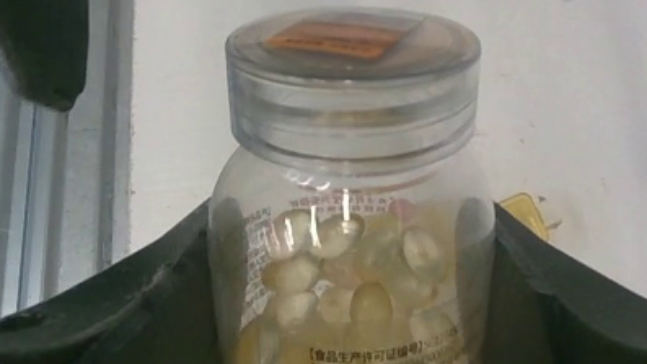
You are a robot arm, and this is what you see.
The round cap lies roughly 7.0 centimeters from the fingertips.
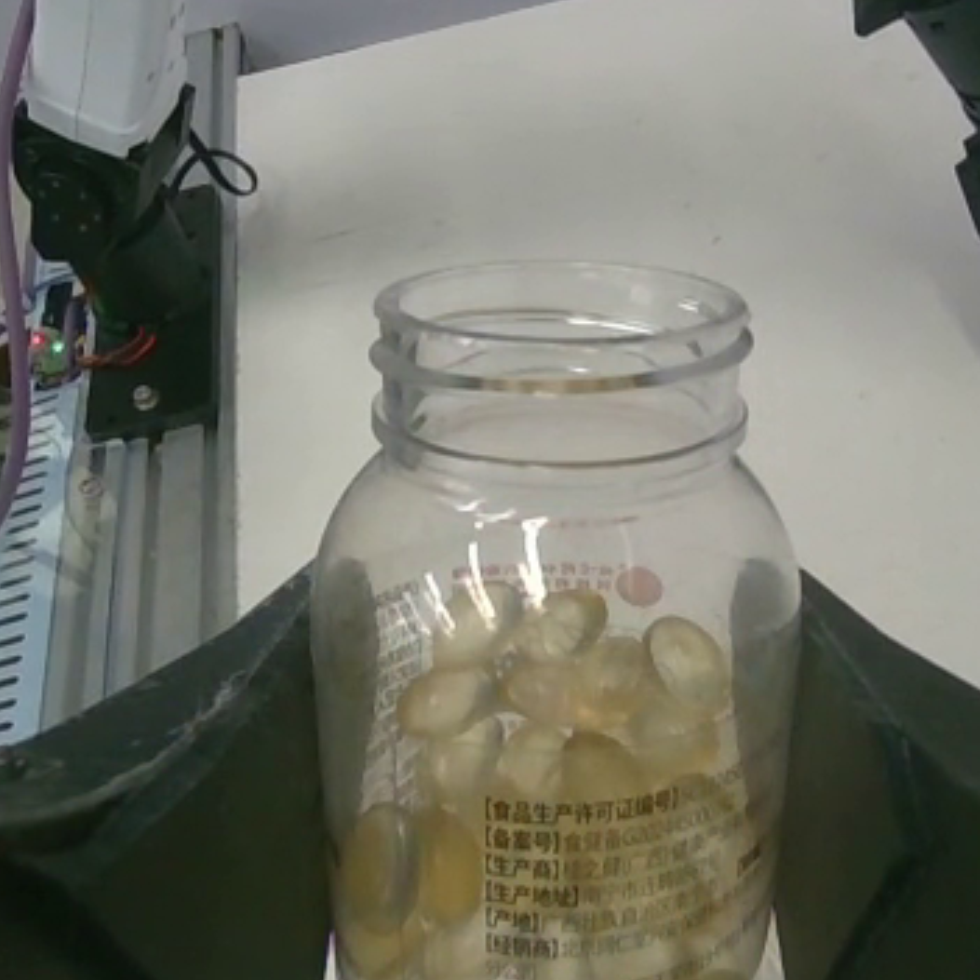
The bottle seen at (554, 607) lies roughly 5.6 centimeters from the fingertips.
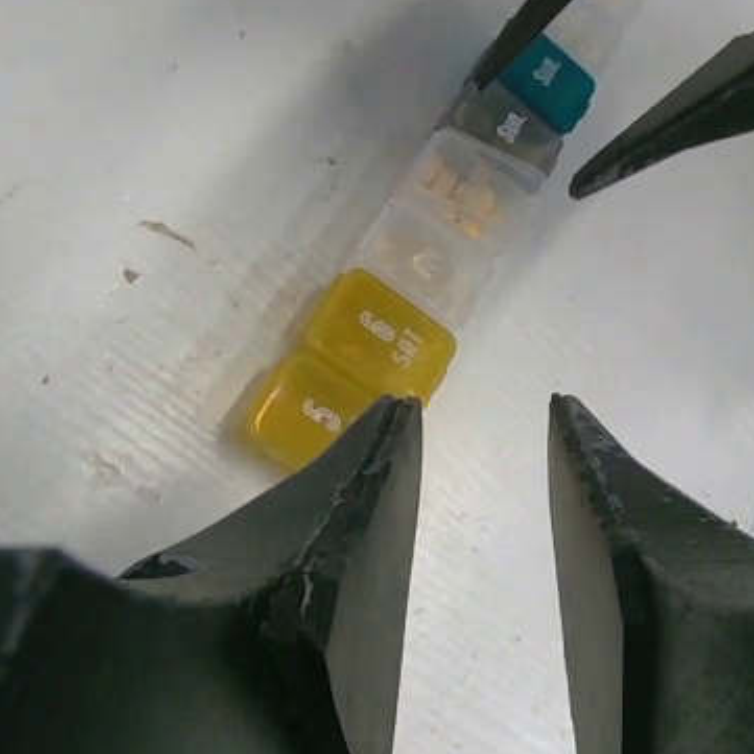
The yellow box seen at (366, 328) lies roughly 9.0 centimeters from the fingertips.
